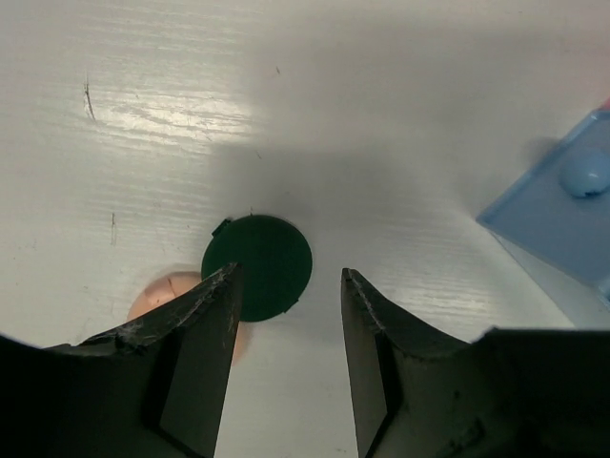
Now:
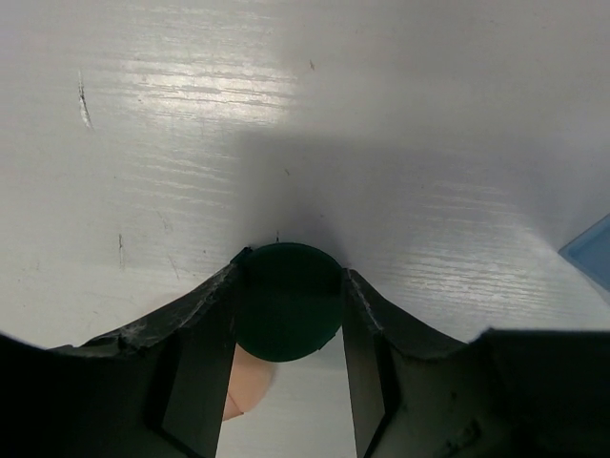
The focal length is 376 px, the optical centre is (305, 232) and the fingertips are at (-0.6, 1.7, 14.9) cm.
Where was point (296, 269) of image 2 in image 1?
[268, 236]
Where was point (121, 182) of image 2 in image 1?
[116, 167]
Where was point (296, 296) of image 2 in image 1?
[268, 259]
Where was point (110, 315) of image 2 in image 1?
[99, 288]
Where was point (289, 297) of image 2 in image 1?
[262, 260]
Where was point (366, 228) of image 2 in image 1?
[324, 202]
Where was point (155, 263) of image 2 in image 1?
[144, 238]
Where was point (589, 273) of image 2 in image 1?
[499, 236]
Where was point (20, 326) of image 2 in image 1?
[12, 303]
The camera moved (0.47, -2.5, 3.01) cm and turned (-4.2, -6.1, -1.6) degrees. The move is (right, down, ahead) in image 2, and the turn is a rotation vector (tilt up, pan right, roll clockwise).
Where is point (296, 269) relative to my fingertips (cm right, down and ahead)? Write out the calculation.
Same point in image 1: (268, 236)
Lens distortion: small
Corrected for the turn = (268, 236) rotated by (4.2, 6.1, 1.6) degrees = (308, 208)
Shift in y = 208 − 269 = -61 px
Pixels from centre = 208 − 232 = -24 px
Depth = (focal length × move down − pixels from centre × move ahead) ÷ shift = (376 × (-2.5) − (-24) × 3.01) ÷ (-61) = (-940 − (-72.24)) ÷ (-61) = -867.76 ÷ (-61) = 14.2 cm
Right of the camera = (x − centre x) × depth ÷ focal length = (296 − 305) × 14.2 ÷ 376 = -0.3 cm
Down from the camera = (y − centre y) × depth ÷ focal length = (269 − 232) × 14.2 ÷ 376 = 1.4 cm
Offset = (right, down, depth) − fingertips = (-0.3, 1.4, 14.2) − (-0.6, 1.7, 14.9) = (0.3, -0.3, -0.7) cm
Would closing now pinch that exact spot? yes
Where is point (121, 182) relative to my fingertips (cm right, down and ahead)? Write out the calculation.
Same point in image 1: (116, 167)
Lens distortion: small
Corrected for the turn = (116, 167) rotated by (4.2, 6.1, 1.6) degrees = (163, 137)
Shift in y = 137 − 182 = -45 px
Pixels from centre = 137 − 232 = -95 px
Depth = (focal length × move down − pixels from centre × move ahead) ÷ shift = (376 × (-2.5) − (-95) × 3.01) ÷ (-45) = (-940 − (-285.95)) ÷ (-45) = -654.05 ÷ (-45) = 14.5 cm
Right of the camera = (x − centre x) × depth ÷ focal length = (121 − 305) × 14.5 ÷ 376 = -7.1 cm
Down from the camera = (y − centre y) × depth ÷ focal length = (182 − 232) × 14.5 ÷ 376 = -1.9 cm
Offset = (right, down, depth) − fingertips = (-7.1, -1.9, 14.5) − (-0.6, 1.7, 14.9) = (-6.5, -3.6, -0.4) cm
Would closing now pinch that exact spot? no
